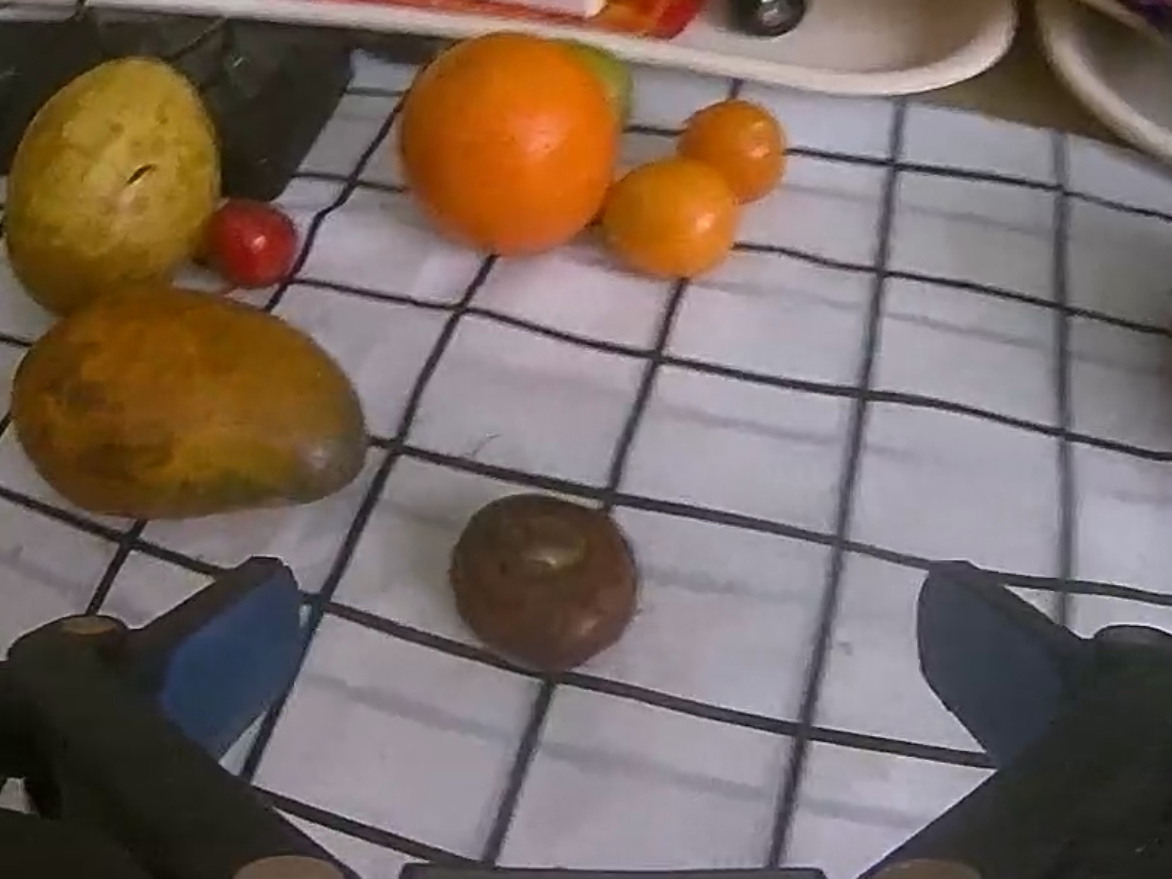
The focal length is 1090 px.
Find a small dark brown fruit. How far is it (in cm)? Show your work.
Pixel: (540, 574)
Edge pixels: (456, 545), (630, 615)
Span in pixels = √((630 − 456)² + (615 − 545)²) = 188 px
Actual span ≈ 3.4 cm
Distance = focal length × actual span ÷ span in pixels = 1090 × 3.4 ÷ 188 = 19.7 cm
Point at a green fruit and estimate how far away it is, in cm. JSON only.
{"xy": [112, 194], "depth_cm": 22.2}
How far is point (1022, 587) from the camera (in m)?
0.200
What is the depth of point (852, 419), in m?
0.231
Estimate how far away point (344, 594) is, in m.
0.203
